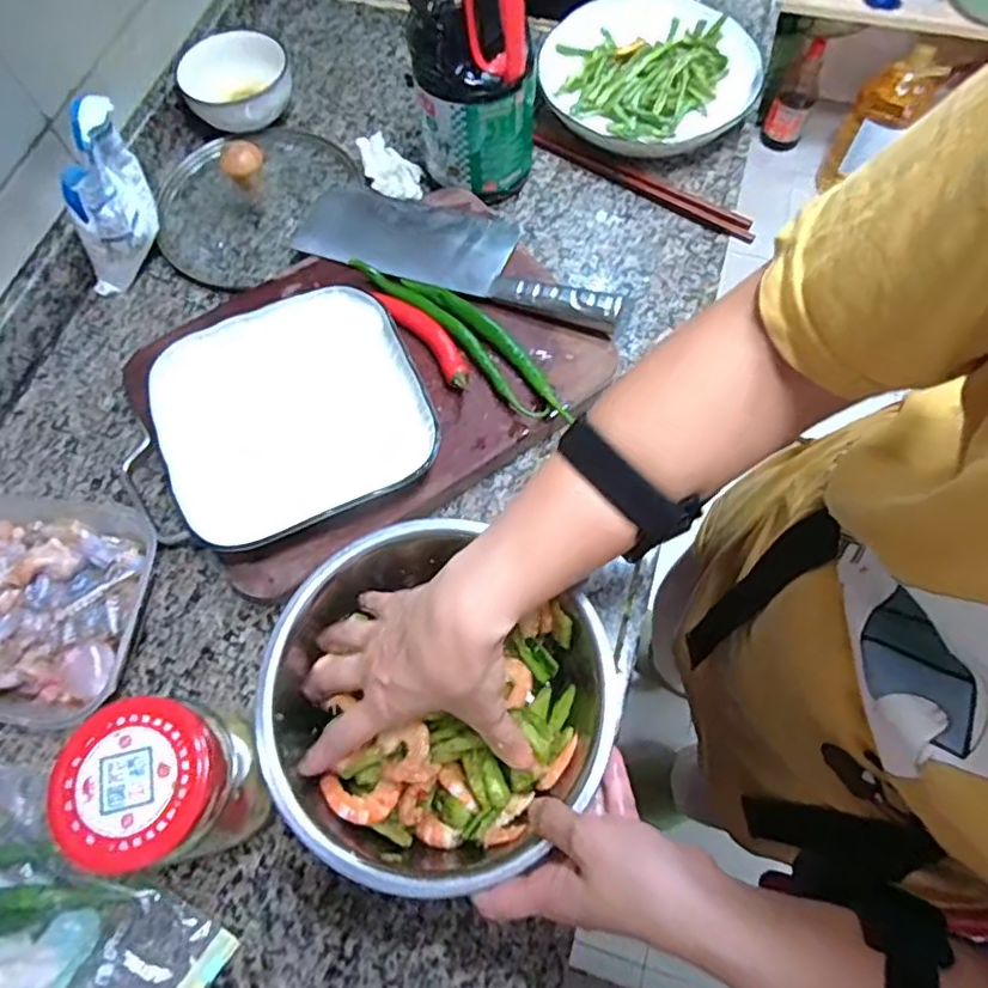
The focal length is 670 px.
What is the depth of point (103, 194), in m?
0.562
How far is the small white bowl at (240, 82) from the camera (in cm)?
70.3
